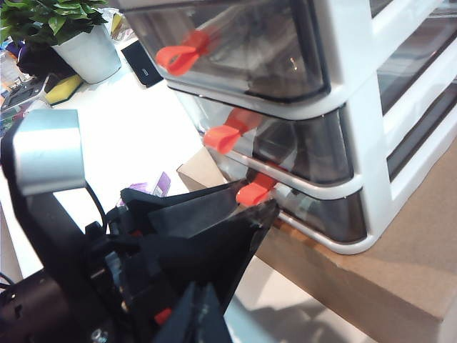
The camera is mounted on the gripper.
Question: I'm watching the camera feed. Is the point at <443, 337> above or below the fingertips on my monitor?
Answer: The point at <443, 337> appears below the fingertips in the frame.

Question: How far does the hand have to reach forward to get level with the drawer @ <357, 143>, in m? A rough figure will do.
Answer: The drawer @ <357, 143> is 0.06 meters ahead.

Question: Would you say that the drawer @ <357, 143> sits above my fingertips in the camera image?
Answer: Yes.

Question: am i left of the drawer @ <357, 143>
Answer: Yes.

